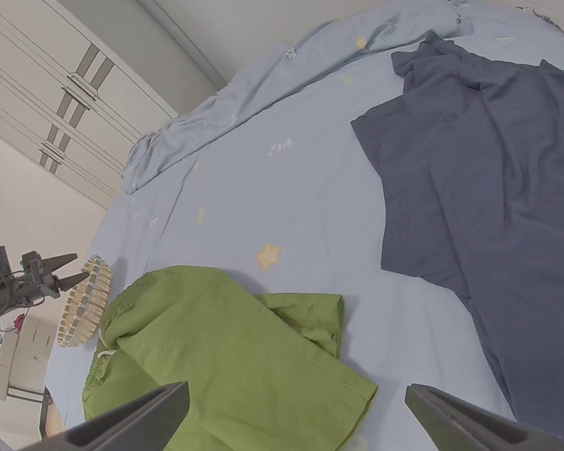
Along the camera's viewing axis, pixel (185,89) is 133.6 cm out.
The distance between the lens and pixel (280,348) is 20.6 cm.
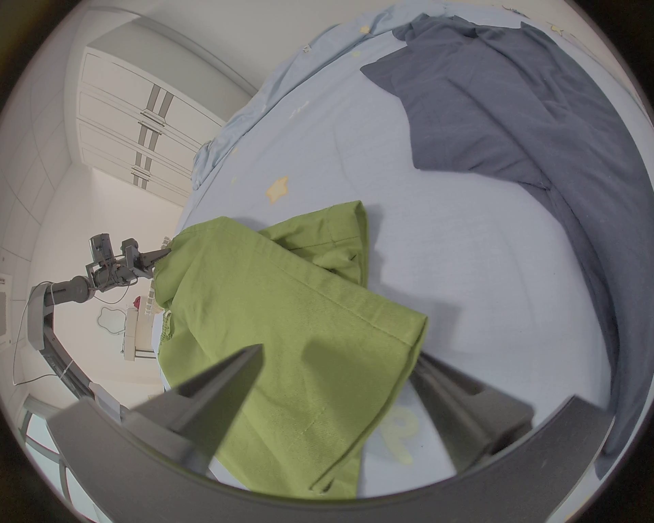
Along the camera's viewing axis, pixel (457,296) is 7.3 cm out.
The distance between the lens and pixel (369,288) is 10.1 cm.
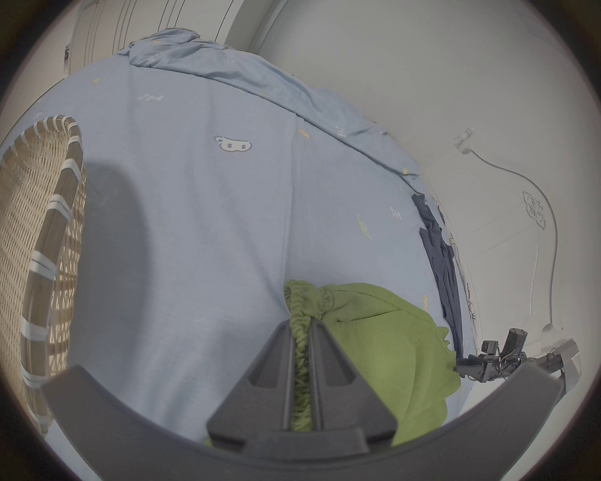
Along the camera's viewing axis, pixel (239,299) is 13.0 cm out.
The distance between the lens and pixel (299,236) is 19.2 cm.
